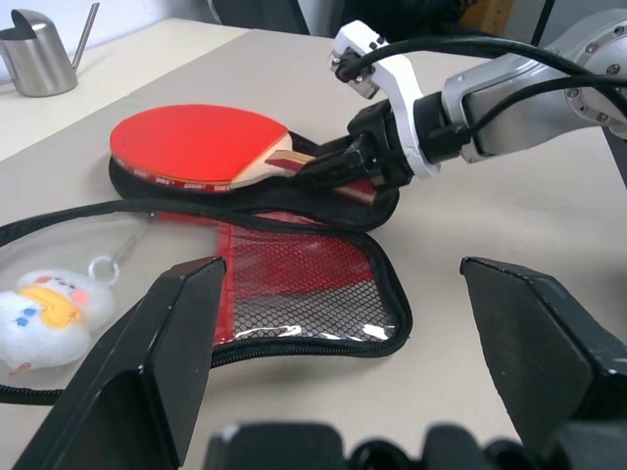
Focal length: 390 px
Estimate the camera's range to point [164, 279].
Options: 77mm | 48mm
77mm
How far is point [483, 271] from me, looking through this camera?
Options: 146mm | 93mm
93mm
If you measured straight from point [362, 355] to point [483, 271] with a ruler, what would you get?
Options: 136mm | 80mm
136mm
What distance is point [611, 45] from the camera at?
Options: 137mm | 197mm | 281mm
197mm
